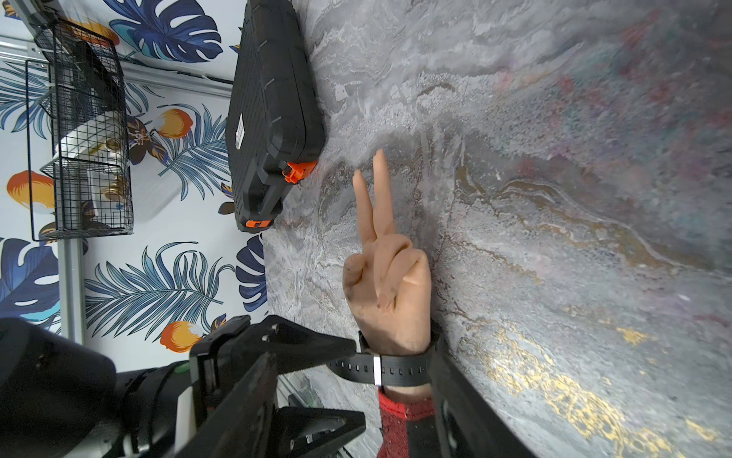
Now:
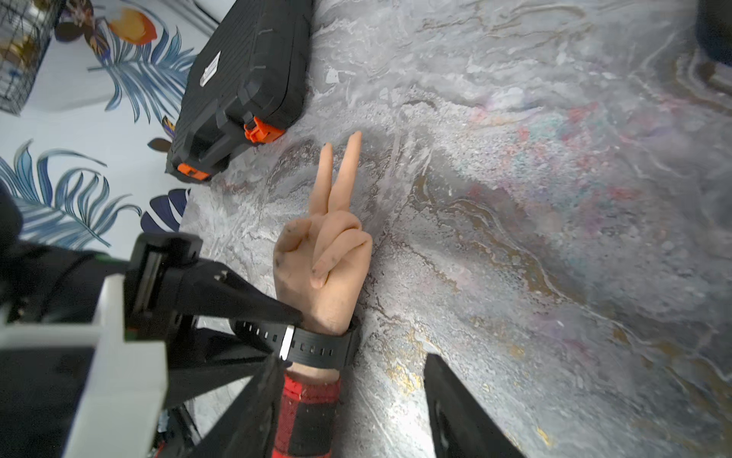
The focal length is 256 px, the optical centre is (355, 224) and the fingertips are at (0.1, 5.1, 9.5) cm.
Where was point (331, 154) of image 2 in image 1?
[364, 178]
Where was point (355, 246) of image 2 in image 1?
[410, 267]
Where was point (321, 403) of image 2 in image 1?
[427, 417]
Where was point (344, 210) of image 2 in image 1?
[391, 233]
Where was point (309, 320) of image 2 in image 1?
[391, 345]
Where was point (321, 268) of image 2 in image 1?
[385, 300]
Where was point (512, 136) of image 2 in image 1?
[553, 91]
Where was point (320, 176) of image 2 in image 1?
[359, 203]
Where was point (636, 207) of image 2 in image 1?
out of view
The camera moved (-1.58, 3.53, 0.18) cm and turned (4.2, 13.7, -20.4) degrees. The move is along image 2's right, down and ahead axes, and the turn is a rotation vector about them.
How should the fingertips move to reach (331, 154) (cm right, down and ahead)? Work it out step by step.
Match in image 1: (364, 178)
Lens distortion: small
Without the rotation = (364, 178) rotated by (-4.2, -13.7, 20.4) degrees = (316, 192)
Shift in y = 192 - 154 = 38 px
Pixels from centre = 192 - 224 = -32 px
Depth = (focal length · move down - pixels from centre · move ahead) / shift = (256 · 3.53 - (-32) · 0.18) / 38 = (903.68 - (-5.76)) / 38 = 909.44 / 38 = 23.9 cm
Right of the camera ≈ -2.2 cm
Down from the camera ≈ -6.1 cm
From the fingertips = (right, down, depth) - fingertips = (-2.2, -6.1, 23.9) - (0.1, 5.1, 9.5) = (-2.3, -11.2, 14.4) cm
If I closed now, would that point be between the fingertips? no
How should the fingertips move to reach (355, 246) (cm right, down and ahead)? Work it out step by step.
Match in image 1: (410, 267)
Lens distortion: small
Without the rotation = (410, 267) rotated by (-4.2, -13.7, 20.4) degrees = (328, 291)
Shift in y = 291 - 246 = 45 px
Pixels from centre = 291 - 224 = 67 px
Depth = (focal length · move down - pixels from centre · move ahead) / shift = (256 · 3.53 - 67 · 0.18) / 45 = (903.68 - 12.06) / 45 = 891.62 / 45 = 19.8 cm
Right of the camera = (x - centre x) · depth / focal length = (355 - 355) · 19.8 / 256 = 0.0 cm
Down from the camera = (y - centre y) · depth / focal length = (246 - 224) · 19.8 / 256 = 1.7 cm
From the fingertips = (right, down, depth) - fingertips = (0.0, 1.7, 19.8) - (0.1, 5.1, 9.5) = (-0.1, -3.4, 10.3) cm
If I closed now, would that point be between the fingertips? no
